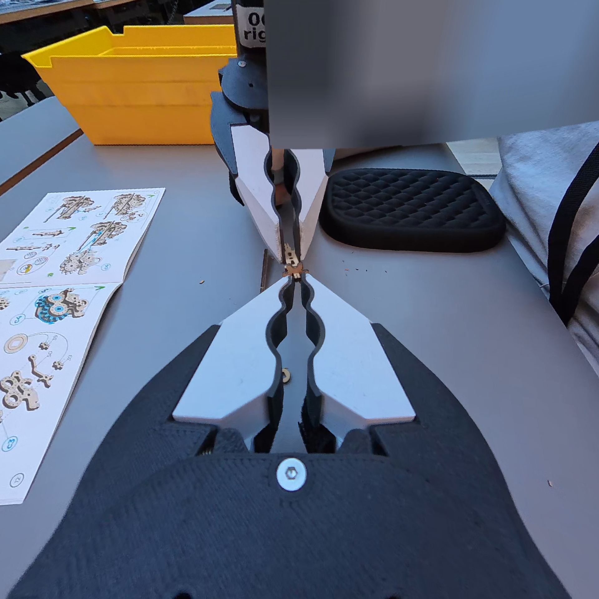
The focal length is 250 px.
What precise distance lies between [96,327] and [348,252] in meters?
0.22

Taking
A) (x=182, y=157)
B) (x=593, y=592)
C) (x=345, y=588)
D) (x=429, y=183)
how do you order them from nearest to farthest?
1. (x=345, y=588)
2. (x=593, y=592)
3. (x=429, y=183)
4. (x=182, y=157)

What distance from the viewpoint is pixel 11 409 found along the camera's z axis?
0.16 m

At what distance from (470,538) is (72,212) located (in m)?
0.40

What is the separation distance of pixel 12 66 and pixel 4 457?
2977 millimetres

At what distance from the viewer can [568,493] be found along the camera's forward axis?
0.439 feet

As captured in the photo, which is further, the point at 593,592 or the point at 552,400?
the point at 552,400

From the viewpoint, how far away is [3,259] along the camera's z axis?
238 mm

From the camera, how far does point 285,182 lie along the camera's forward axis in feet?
0.74

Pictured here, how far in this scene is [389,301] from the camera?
0.21m

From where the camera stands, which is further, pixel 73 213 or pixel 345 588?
pixel 73 213

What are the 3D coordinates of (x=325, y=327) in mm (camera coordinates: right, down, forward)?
(10, 11, 94)

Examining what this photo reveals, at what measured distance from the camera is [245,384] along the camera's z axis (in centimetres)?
7.3

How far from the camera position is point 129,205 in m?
0.29

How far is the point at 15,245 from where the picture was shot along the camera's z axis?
9.91 inches

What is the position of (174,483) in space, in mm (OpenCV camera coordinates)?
(-24, 36, 49)

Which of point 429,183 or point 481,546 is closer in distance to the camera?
point 481,546

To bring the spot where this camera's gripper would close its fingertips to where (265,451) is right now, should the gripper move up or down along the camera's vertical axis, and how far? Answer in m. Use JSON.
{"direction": "down", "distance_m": 0.103}

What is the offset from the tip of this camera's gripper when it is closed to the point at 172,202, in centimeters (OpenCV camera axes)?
(-15.0, -10.0, 14.3)

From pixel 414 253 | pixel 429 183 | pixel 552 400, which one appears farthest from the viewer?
pixel 429 183

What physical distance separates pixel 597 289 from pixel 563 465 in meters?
0.12

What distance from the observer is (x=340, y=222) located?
244 mm

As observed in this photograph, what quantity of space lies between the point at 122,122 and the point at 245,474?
0.48m

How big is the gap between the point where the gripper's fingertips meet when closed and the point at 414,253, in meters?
0.15

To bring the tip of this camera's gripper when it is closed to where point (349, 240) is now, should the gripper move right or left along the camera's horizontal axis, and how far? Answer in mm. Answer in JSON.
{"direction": "right", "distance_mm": 50}

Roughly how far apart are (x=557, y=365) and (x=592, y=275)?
0.07m

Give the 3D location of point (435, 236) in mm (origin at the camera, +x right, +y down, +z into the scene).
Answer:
(127, -58, 233)
